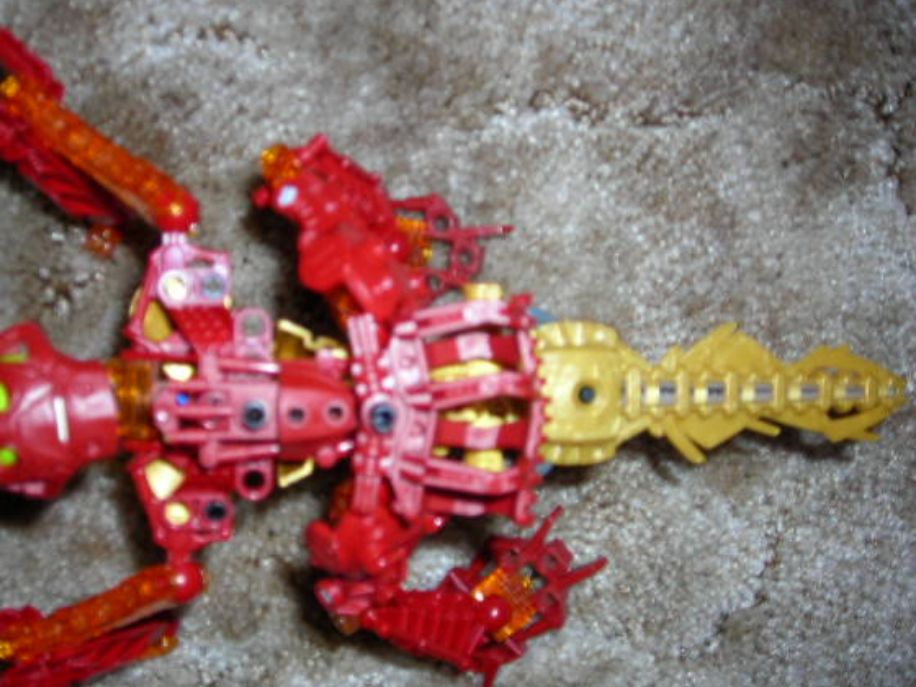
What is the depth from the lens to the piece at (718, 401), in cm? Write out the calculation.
Edge pixels: (544, 392), (904, 392)
Actual span parallel to the image plane: about 7.9 cm
Span in the image = 904 - 544 = 360 px
Focal length: about 1150 px
Distance = focal length * actual span / span in the image = 1150 * 7.9 / 360 = 25.2 cm
